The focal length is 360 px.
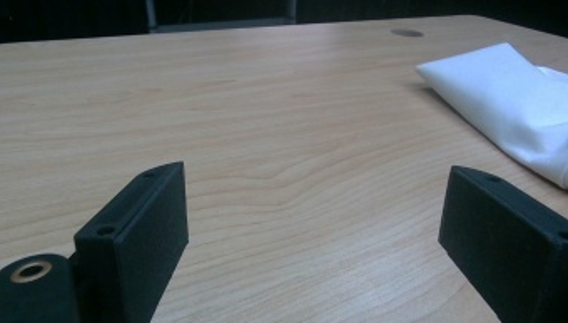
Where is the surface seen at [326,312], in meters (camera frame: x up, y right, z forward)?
(-0.061, 0.017, 0.148)

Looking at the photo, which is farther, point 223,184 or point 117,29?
point 117,29

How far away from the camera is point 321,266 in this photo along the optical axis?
16.7cm

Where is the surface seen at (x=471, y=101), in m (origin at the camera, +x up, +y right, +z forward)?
(0.048, 0.151, 0.292)

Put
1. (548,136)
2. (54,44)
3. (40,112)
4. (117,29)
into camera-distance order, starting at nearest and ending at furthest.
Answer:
(548,136) < (40,112) < (54,44) < (117,29)

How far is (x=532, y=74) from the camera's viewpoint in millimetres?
293

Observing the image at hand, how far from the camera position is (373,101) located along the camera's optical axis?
330 mm

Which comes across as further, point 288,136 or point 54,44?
point 54,44

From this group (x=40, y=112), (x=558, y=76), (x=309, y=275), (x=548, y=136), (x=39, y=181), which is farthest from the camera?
(x=558, y=76)

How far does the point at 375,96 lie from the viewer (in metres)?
0.340

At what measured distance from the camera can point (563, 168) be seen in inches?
8.73

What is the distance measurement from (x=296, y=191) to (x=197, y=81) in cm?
18.8

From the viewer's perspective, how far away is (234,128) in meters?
0.275

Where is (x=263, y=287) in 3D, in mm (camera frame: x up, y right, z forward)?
(-54, -9, 157)

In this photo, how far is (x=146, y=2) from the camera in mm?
1671

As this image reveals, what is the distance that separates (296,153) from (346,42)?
30.1 cm

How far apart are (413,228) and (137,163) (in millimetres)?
168

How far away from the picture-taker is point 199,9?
190.5cm

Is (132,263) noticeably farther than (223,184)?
No

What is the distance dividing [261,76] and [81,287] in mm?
324

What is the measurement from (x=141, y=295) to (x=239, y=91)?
0.277 metres

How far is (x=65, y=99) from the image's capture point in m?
0.300

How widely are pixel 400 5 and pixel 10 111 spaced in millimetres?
1562
